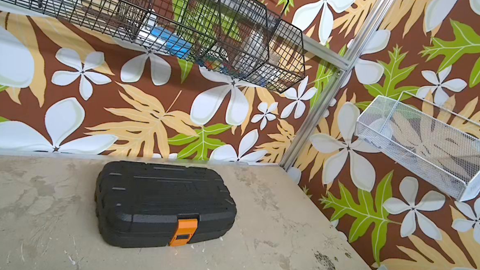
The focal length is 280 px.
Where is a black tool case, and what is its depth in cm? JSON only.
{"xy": [161, 205], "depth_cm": 43.8}
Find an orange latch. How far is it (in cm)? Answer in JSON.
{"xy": [186, 229], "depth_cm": 44.8}
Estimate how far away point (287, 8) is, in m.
0.640
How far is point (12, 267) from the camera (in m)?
0.329
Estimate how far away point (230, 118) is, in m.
0.743
